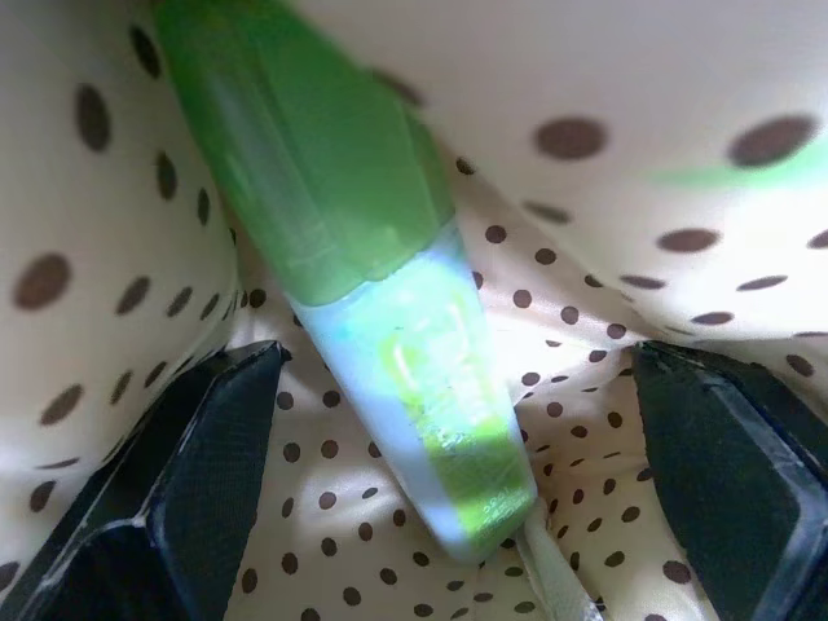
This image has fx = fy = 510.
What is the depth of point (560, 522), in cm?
12.1
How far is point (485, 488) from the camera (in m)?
0.11
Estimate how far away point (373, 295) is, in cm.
7.2
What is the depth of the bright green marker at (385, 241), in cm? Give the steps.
Real size ≈ 2.6 cm
Edges: (288, 299), (452, 202)
Apparent size = √((452 − 288)² + (299 − 202)²) = 191 px
Distance = focal length × real size / apparent size = 510 × 2.6 / 191 = 6.9 cm
